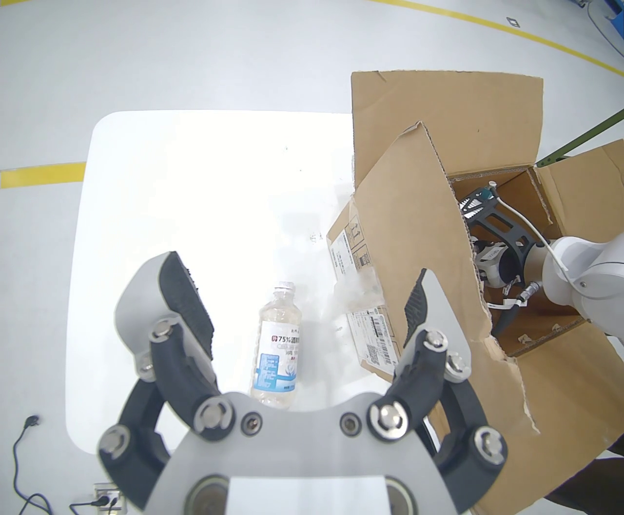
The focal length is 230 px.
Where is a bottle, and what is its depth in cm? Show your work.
Pixel: (277, 348)
Opposite edges: (256, 342), (299, 346)
Size in the image = √((299 - 256)² + (346 - 342)²) = 43 px
True size ≈ 6.1 cm
Depth = focal length × true size / size in the image = 230 × 6.1 / 43 = 32.6 cm
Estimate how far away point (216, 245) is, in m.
0.399
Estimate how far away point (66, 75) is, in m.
0.444
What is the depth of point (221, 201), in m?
0.419
